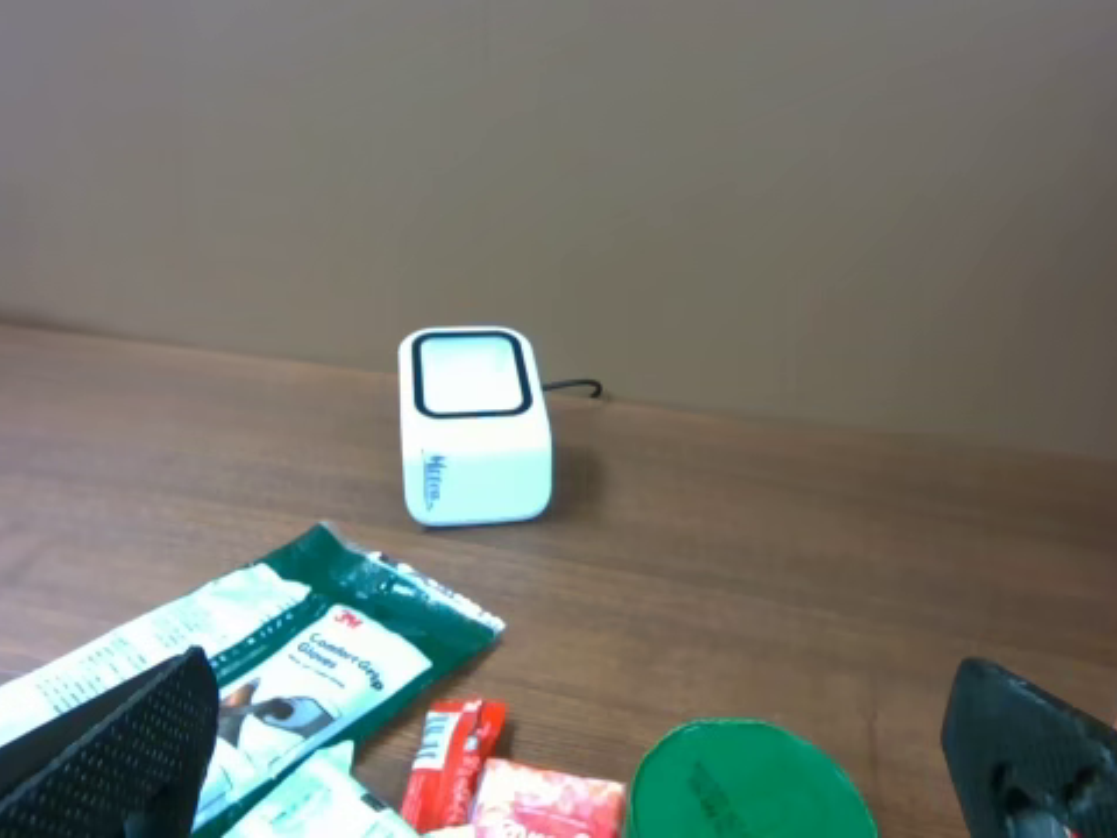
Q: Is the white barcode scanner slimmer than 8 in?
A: yep
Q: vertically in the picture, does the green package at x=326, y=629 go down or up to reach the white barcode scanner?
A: up
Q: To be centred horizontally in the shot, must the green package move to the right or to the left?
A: right
